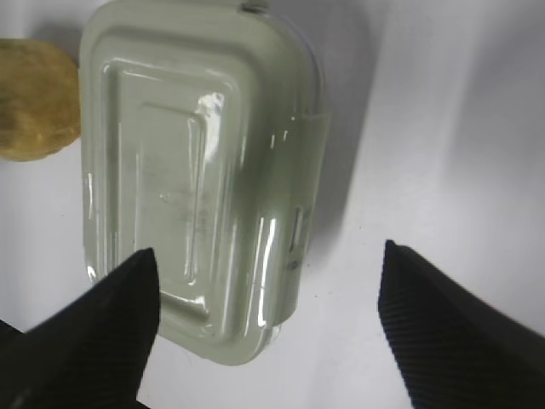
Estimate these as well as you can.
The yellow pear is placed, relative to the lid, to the left in this shot.
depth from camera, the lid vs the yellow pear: closer
